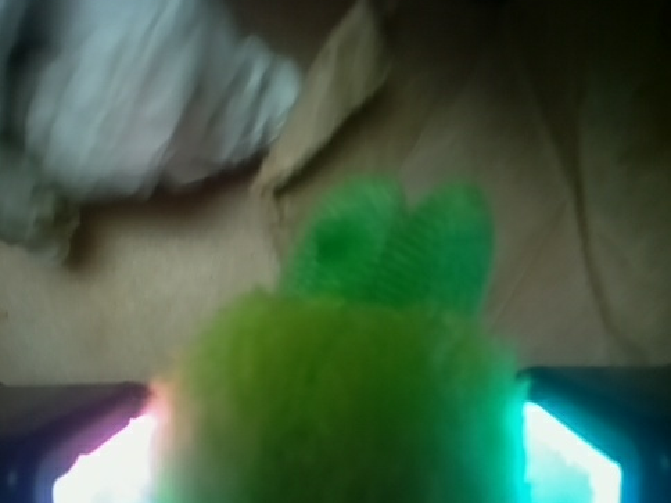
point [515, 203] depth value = 85 millimeters
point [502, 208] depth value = 85 millimeters
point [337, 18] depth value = 85 millimeters
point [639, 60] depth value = 76 millimeters
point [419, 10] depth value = 86 millimeters
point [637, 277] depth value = 80 millimeters
